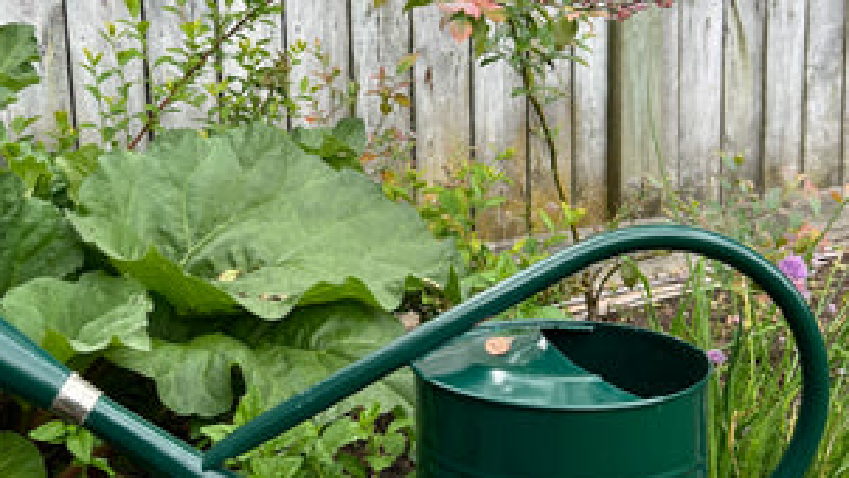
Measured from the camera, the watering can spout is 109 centimeters away.
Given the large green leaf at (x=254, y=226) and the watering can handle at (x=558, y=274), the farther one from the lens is the large green leaf.
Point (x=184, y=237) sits 143 centimeters from the camera.
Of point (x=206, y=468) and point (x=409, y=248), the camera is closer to point (x=206, y=468).
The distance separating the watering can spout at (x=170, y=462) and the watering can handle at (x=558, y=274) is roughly 29 centimeters.
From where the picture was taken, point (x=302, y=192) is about 148 centimeters away.
